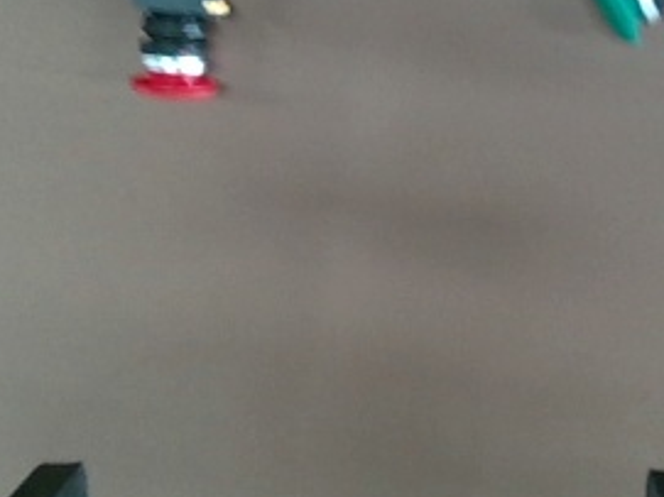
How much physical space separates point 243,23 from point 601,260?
8.23 inches

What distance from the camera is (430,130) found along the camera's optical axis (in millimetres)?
449

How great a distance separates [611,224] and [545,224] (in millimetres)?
33

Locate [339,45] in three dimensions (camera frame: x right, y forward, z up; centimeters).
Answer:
(0.4, 43.8, 9.5)

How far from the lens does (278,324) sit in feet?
1.634

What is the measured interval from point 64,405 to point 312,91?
0.718ft

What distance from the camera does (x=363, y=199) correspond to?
0.466 meters

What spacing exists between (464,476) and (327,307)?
0.403 feet

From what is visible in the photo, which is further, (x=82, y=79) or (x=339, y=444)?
(x=339, y=444)

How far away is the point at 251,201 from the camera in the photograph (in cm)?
47.4

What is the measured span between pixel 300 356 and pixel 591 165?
17.9 cm

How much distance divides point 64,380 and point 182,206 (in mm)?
120

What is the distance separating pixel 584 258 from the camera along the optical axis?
18.34 inches

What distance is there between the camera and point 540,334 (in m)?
0.485

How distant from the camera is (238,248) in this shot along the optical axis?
1.588 feet

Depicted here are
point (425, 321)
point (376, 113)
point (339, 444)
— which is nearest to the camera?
point (376, 113)

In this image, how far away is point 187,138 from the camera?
46.5 cm

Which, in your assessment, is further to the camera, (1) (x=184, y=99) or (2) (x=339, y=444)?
(2) (x=339, y=444)

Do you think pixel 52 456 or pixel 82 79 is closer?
pixel 82 79

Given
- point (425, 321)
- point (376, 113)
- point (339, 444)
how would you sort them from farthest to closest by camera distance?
point (339, 444) > point (425, 321) > point (376, 113)

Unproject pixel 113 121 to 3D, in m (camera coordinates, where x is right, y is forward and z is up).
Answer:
(-0.104, 0.465, 0.062)

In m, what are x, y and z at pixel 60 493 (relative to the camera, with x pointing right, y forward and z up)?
(-0.039, 0.148, -0.035)

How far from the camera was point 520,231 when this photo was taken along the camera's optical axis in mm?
464
